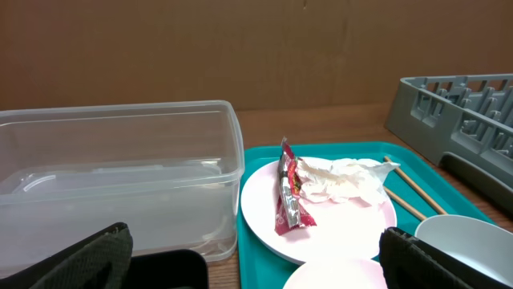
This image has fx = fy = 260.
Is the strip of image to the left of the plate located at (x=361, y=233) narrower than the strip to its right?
no

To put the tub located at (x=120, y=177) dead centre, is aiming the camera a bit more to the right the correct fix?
no

